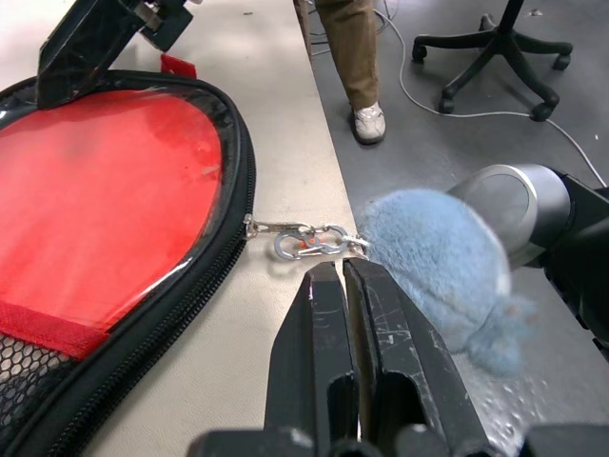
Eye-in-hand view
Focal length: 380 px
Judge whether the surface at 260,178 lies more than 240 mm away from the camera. No
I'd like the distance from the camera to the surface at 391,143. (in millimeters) About 1130 mm
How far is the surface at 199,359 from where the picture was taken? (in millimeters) About 132 mm
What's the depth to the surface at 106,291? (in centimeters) About 13.4 cm
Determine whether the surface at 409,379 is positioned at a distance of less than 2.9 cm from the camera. No
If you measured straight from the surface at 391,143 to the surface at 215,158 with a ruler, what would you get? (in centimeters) About 103.8 cm
